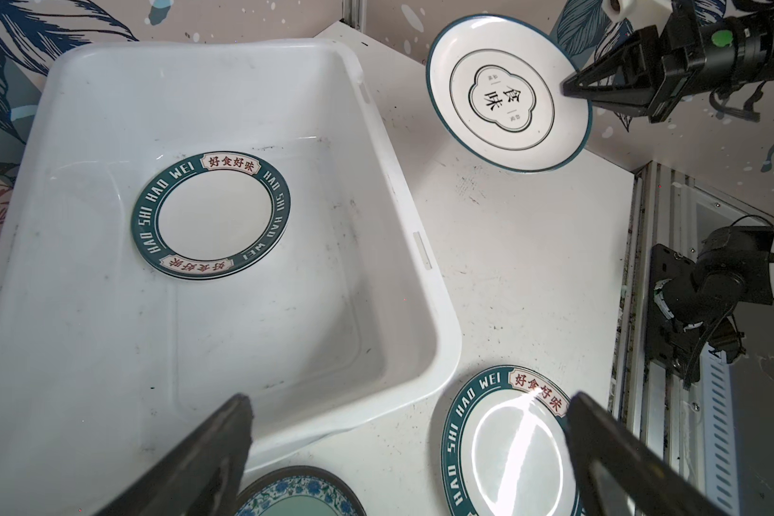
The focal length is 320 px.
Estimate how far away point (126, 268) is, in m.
0.357
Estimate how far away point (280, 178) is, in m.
0.451
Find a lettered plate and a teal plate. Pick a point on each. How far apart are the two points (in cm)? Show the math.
Lettered plate: pixel (497, 69), depth ≈ 33.9 cm
Teal plate: pixel (301, 491), depth ≈ 30.4 cm
Difference in the image plane ≈ 43.5 cm
Depth difference = 33.9 - 30.4 = 3.5 cm
Straight-line distance = sqrt(difference in the image plane^2 + depth difference^2) = sqrt(43.5^2 + 3.5^2) = 43.6 cm
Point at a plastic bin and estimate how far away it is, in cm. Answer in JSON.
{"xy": [110, 350], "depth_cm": 31.4}
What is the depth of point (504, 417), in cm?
37.2
